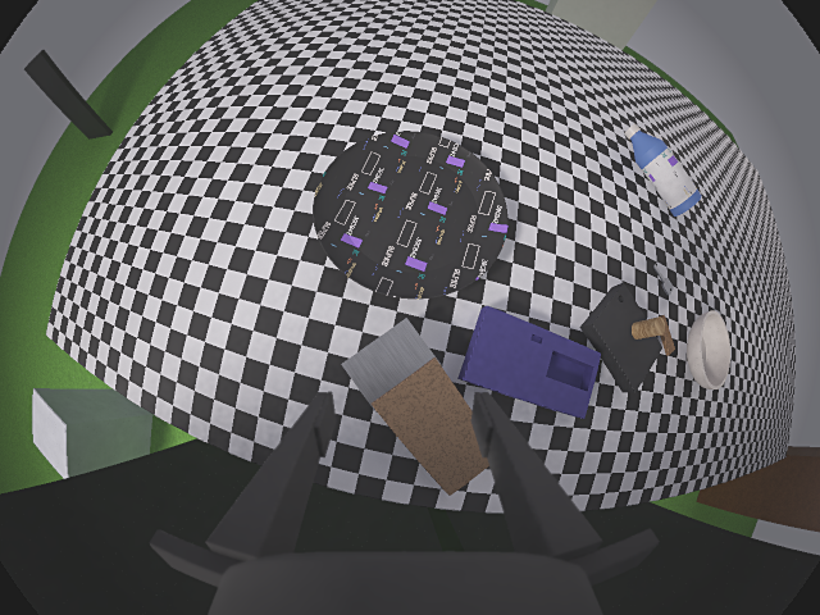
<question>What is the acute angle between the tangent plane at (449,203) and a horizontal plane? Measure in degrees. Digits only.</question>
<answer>0</answer>
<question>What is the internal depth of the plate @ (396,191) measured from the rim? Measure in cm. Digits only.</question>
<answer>1.3</answer>
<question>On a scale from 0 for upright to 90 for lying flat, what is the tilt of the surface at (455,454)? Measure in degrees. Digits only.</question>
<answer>77</answer>
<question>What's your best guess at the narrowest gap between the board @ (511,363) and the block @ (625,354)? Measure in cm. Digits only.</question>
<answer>0.9</answer>
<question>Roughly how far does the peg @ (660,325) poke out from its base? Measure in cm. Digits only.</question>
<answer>3.8</answer>
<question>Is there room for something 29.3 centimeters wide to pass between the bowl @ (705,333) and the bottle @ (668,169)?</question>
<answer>nope</answer>
